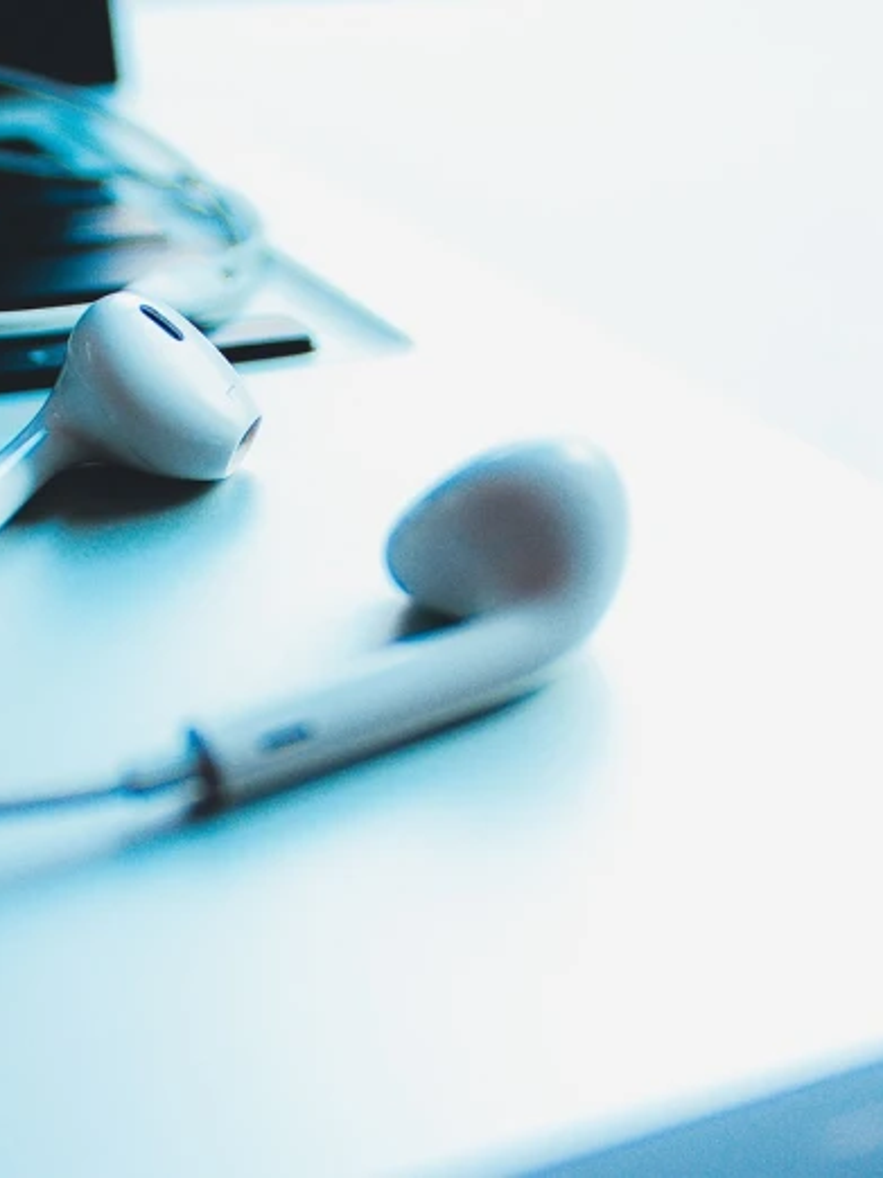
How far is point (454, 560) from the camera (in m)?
0.192
